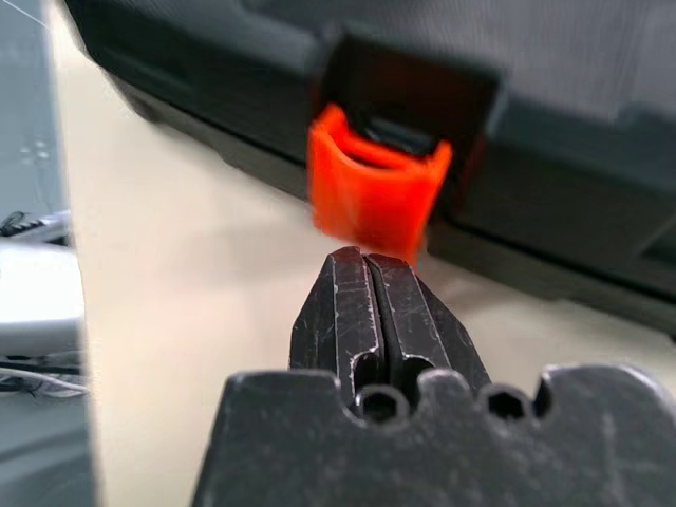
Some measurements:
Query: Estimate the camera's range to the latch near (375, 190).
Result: Roughly 9.1 cm
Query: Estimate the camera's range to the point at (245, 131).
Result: Roughly 12.1 cm
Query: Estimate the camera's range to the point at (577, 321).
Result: Roughly 12.1 cm
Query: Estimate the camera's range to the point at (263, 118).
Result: Roughly 11.0 cm
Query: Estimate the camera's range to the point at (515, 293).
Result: Roughly 12.5 cm
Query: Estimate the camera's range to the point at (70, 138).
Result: Roughly 16.2 cm
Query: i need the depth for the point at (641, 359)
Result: Roughly 11.6 cm
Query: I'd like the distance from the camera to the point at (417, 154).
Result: Roughly 9.4 cm
